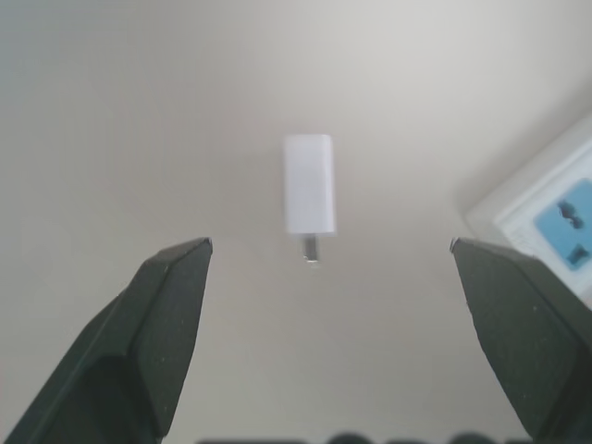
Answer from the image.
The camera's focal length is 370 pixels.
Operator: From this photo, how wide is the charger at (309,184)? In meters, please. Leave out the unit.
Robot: 0.024
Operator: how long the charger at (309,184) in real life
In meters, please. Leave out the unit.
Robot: 0.068
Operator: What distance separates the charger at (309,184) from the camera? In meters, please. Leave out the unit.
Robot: 0.178
